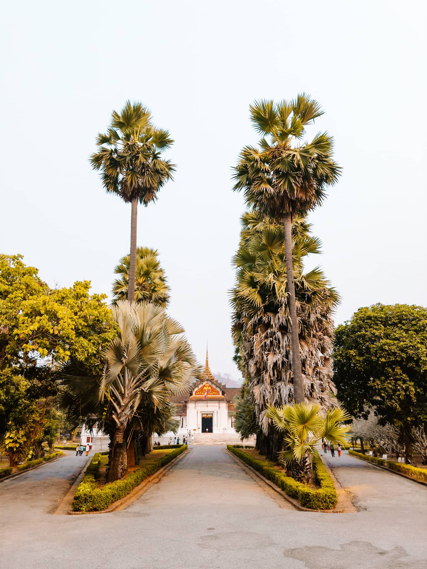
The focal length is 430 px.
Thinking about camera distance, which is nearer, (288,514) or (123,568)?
(123,568)

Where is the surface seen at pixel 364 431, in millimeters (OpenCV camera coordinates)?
(10876, 10635, 31016)

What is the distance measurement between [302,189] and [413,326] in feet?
31.8

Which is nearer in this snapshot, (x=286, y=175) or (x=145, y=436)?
(x=286, y=175)

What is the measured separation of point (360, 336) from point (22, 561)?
18.3 metres

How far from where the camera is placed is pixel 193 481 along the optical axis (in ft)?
52.9

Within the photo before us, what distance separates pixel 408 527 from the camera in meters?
8.73

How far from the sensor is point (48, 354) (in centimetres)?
1338

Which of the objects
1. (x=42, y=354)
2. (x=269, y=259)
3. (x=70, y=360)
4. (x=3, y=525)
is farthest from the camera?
(x=269, y=259)

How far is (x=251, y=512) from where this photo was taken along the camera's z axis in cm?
1025

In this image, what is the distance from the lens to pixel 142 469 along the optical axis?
621 inches

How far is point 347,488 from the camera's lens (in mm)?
15375

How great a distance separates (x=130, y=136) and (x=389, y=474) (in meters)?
19.2

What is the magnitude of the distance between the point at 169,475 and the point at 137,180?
12.8 m

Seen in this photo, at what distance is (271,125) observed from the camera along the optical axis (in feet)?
55.5

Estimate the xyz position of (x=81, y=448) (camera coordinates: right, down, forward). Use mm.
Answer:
(-11087, 13803, 36156)

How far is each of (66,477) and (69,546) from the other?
1311 centimetres

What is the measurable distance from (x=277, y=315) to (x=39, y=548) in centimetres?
1205

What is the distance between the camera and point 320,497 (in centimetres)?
1095

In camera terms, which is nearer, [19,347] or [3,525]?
[3,525]

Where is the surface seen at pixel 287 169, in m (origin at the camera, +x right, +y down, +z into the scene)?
(2.79, -4.31, 16.09)

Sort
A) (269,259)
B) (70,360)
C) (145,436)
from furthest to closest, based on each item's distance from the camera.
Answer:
(145,436) > (269,259) > (70,360)

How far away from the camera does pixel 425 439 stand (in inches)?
870
